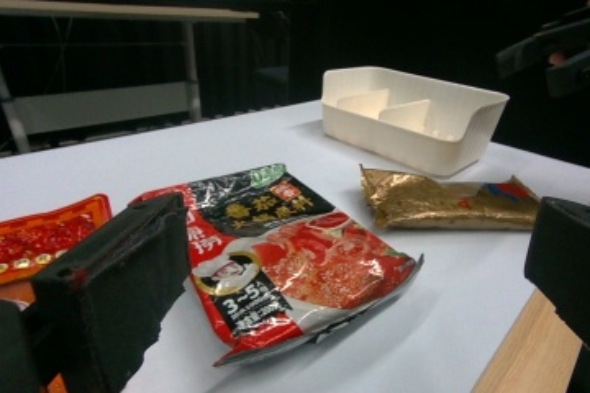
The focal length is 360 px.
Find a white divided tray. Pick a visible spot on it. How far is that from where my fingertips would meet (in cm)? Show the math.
Where the fingertips would meet: at (354, 220), depth ≈ 11.4 cm
White divided tray: at (420, 118), depth ≈ 53.9 cm
Ahead = object depth − fingertip depth = 53.9 − 11.4 = 42.5 cm
Right of the fingertips ≈ 13.5 cm
Down from the fingertips ≈ -12.6 cm
Straight-line distance = √(ahead² + right² + down²) = √(42.5² + 13.5² + (-12.6)²) = 46.3 cm
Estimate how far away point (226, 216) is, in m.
0.306
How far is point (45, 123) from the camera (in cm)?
147.4
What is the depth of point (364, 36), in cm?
126.4
